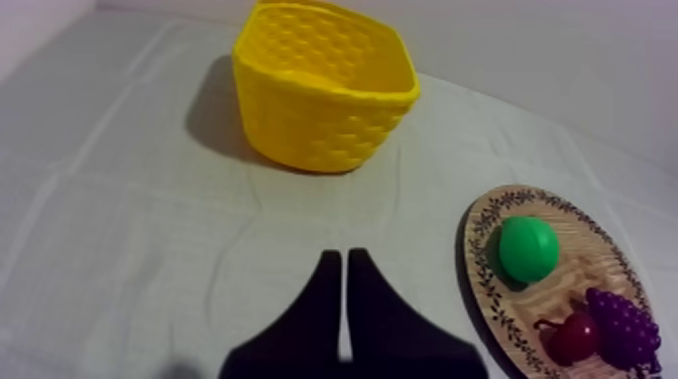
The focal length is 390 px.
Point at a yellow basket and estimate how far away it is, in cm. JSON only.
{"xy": [312, 131], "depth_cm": 36.6}
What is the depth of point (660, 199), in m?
0.686
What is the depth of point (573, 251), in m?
0.452
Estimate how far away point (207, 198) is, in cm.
35.7
